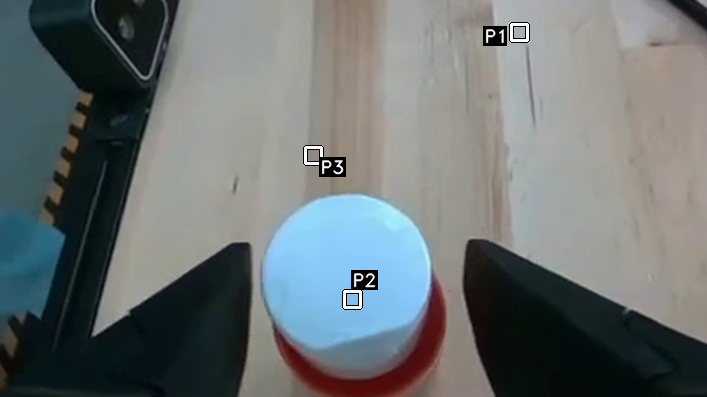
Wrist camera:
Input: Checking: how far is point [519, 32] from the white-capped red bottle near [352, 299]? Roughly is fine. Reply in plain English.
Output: That's roughly 179 mm.
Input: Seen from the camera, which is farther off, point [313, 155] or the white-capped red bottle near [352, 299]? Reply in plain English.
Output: point [313, 155]
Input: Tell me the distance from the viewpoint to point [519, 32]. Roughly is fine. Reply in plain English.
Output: Roughly 231 mm.
